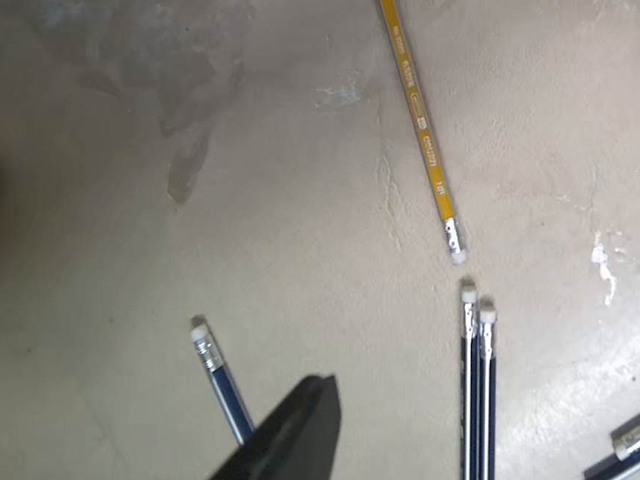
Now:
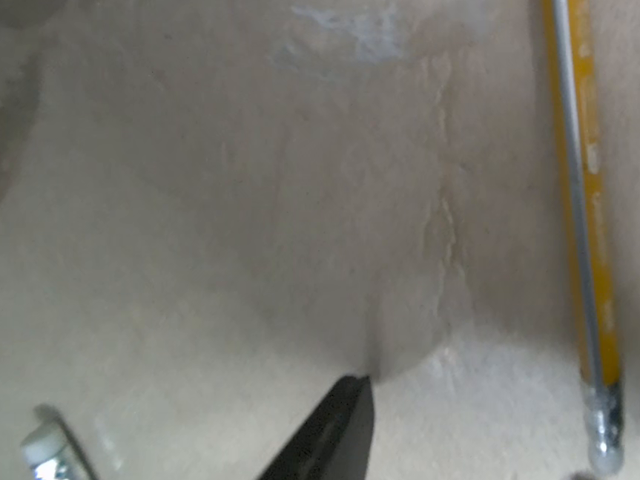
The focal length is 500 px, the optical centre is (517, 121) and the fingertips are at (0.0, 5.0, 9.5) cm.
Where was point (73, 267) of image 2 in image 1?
[217, 230]
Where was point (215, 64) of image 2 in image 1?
[285, 118]
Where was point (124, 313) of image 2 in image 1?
[242, 248]
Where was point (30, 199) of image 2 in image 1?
[199, 199]
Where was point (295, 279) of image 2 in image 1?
[323, 209]
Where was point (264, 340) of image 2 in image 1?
[310, 244]
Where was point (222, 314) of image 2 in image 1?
[289, 235]
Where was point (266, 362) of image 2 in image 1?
[312, 256]
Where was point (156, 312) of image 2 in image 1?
[258, 243]
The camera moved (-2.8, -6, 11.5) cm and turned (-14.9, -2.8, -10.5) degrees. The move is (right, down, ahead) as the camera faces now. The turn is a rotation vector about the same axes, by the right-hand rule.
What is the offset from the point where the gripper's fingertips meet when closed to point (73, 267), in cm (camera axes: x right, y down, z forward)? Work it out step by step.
Same point in image 1: (217, 230)
Lens distortion: small
Corrected for the turn = (217, 230) rotated by (14.9, 2.8, 10.5) degrees = (249, 46)
Parallax in y = 46 − 267 = -221 px
Pixels from centre = 46 − 121 = -75 px
Depth = (focal length × move down − pixels from centre × move ahead) / parallax = (500 × (-6) − (-75) × 11.5) / (-221) = (-3000 − (-862.5)) / (-221) = -2137.5 / (-221) = 9.7 cm
Right of the camera = (x − centre x) × depth / focal length = (73 − 517) × 9.7 / 500 = -8.6 cm
Down from the camera = (y − centre y) × depth / focal length = (267 − 121) × 9.7 / 500 = 2.8 cm
Offset = (right, down, depth) − fingertips = (-8.6, 2.8, 9.7) − (0.0, 5.0, 9.5) = (-8.6, -2.2, 0.2) cm
Would closing now pinch that exact spot? no
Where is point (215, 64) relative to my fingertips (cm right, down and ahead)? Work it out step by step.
Same point in image 1: (285, 118)
Lens distortion: small
Corrected for the turn = (285, 118) rotated by (14.9, 2.8, 10.5) degrees = (321, -55)
Parallax in y = -55 − 64 = -119 px
Pixels from centre = -55 − 121 = -176 px
Depth = (focal length × move down − pixels from centre × move ahead) / parallax = (500 × (-6) − (-176) × 11.5) / (-119) = (-3000 − (-2024)) / (-119) = -976 / (-119) = 8.2 cm
Right of the camera = (x − centre x) × depth / focal length = (215 − 517) × 8.2 / 500 = -5.0 cm
Down from the camera = (y − centre y) × depth / focal length = (64 − 121) × 8.2 / 500 = -0.9 cm
Offset = (right, down, depth) − fingertips = (-5.0, -0.9, 8.2) − (0.0, 5.0, 9.5) = (-5.0, -5.9, -1.3) cm
Would closing now pinch that exact spot? no
